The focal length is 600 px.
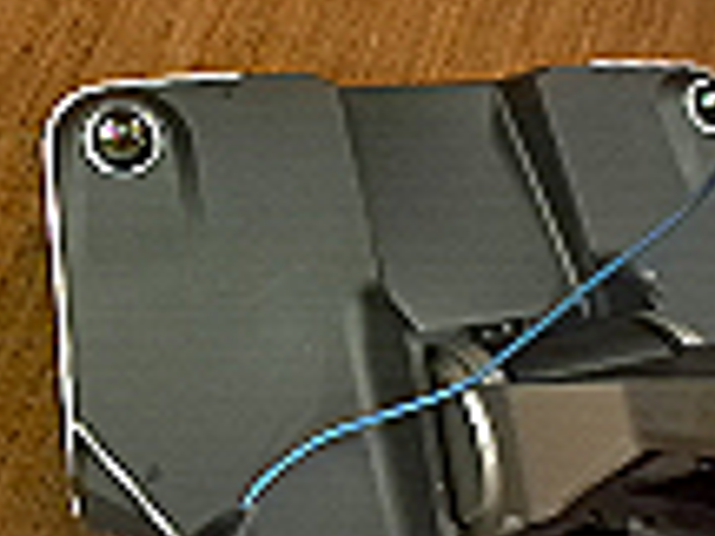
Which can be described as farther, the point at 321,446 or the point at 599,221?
the point at 599,221

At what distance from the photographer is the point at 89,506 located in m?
0.382

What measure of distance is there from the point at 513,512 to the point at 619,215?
0.302 metres

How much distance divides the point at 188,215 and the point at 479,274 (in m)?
0.242

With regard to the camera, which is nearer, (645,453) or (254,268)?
(645,453)

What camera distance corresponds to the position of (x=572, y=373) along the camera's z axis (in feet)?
1.154

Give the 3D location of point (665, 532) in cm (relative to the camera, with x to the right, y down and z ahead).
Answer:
(13.7, 11.9, 27.1)

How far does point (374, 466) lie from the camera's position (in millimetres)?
396

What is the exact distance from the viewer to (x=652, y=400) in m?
0.289

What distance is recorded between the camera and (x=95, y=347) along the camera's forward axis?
394mm

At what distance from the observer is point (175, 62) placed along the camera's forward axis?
2.424 feet

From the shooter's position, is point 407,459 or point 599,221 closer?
point 407,459

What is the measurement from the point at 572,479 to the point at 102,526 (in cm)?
29.3

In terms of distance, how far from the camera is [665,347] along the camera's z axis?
35.5 centimetres

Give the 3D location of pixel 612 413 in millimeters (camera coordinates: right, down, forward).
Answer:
(130, 75, 310)

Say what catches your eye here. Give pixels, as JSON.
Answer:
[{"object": "thin blue cable", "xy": [479, 380]}]

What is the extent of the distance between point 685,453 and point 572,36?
2.630 feet

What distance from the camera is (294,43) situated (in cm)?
80.0
